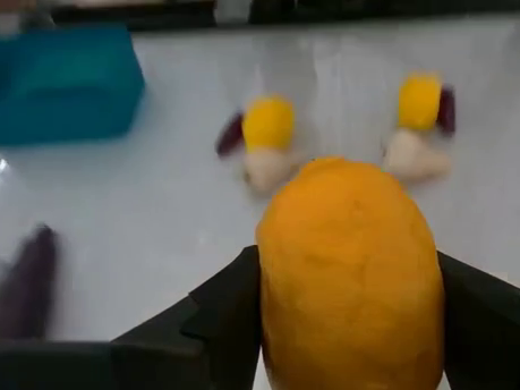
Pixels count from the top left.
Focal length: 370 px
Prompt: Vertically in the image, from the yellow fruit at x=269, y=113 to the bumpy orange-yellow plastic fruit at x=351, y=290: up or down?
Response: down

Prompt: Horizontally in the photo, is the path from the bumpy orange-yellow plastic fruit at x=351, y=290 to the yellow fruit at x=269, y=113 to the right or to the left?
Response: left

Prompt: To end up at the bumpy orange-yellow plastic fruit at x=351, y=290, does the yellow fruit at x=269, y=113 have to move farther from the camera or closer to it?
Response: closer

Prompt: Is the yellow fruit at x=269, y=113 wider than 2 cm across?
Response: yes

